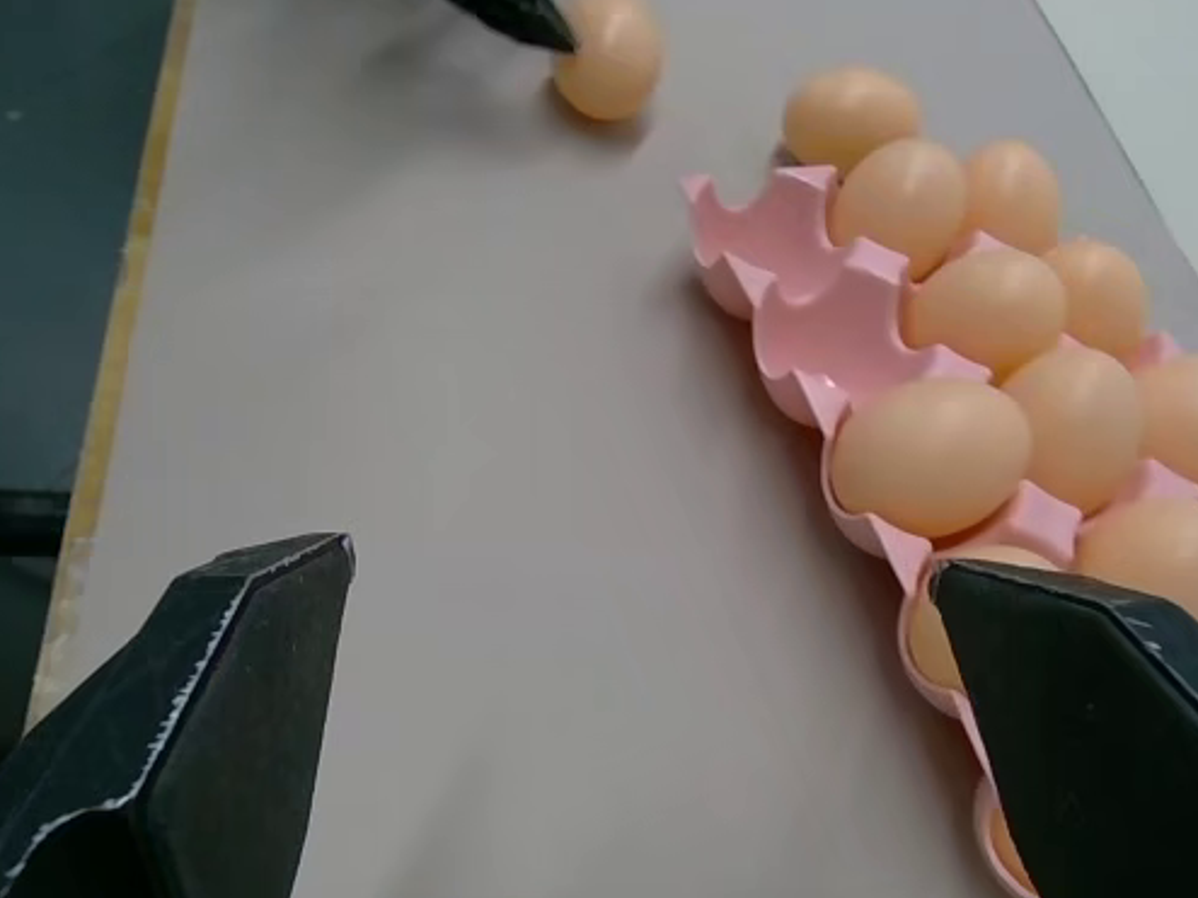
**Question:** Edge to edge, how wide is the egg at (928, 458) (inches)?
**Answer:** 1.7

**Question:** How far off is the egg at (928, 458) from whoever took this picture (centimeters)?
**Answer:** 22.5

